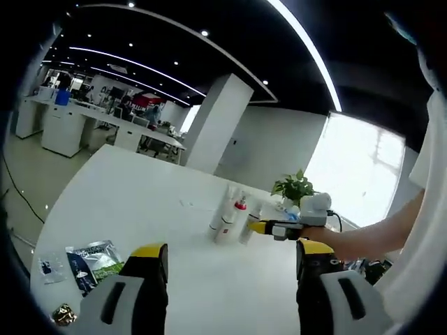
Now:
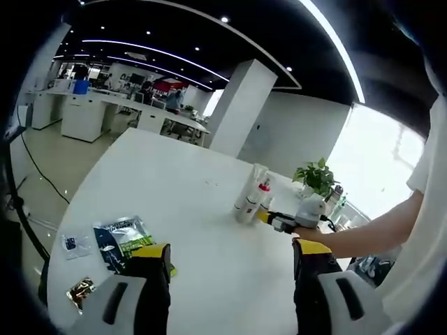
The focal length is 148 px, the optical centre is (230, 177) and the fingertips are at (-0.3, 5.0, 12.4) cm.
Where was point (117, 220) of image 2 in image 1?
[89, 244]
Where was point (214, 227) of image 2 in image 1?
[191, 249]
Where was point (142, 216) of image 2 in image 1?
[114, 240]
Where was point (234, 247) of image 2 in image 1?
[212, 270]
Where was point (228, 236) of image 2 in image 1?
[204, 258]
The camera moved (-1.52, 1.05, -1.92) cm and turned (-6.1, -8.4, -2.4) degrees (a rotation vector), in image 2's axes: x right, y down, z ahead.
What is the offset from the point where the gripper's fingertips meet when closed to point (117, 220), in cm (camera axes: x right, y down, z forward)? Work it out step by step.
In image 1: (89, 244)
Lens distortion: too large to triangulate
Estimated depth ≈ 23.2 cm
Right of the camera ≈ -23.4 cm
Down from the camera ≈ 8.9 cm
Offset = (right, down, depth) − fingertips = (-23.4, 8.9, 23.2) − (-0.3, 5.0, 12.4) = (-23.1, 3.9, 10.8) cm
Between the fingers? no
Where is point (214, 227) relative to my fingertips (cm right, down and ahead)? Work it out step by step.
In image 1: (191, 249)
Lens distortion: too large to triangulate
Estimated depth ≈ 37.4 cm
Right of the camera ≈ -4.3 cm
Down from the camera ≈ 13.4 cm
Offset = (right, down, depth) − fingertips = (-4.3, 13.4, 37.4) − (-0.3, 5.0, 12.4) = (-4.0, 8.4, 25.0) cm
Between the fingers? no
